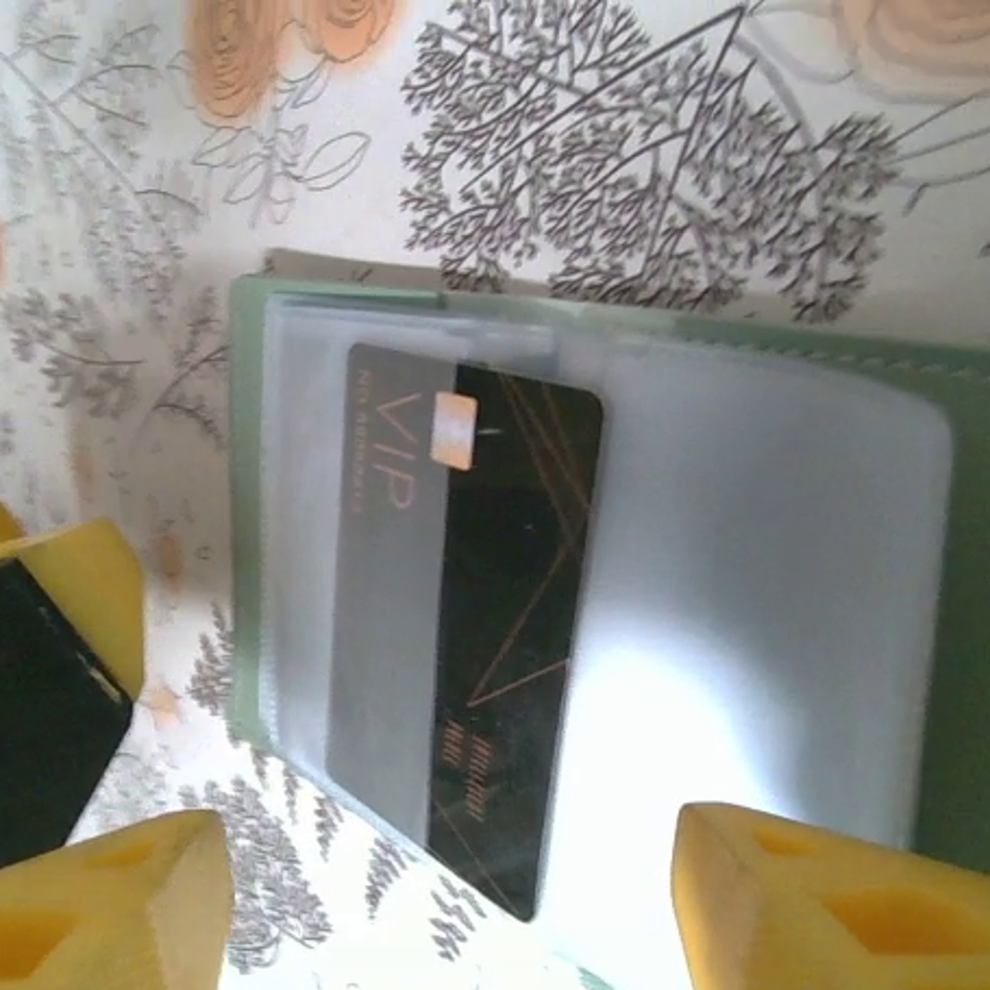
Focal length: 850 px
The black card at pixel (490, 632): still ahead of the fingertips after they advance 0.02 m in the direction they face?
Yes
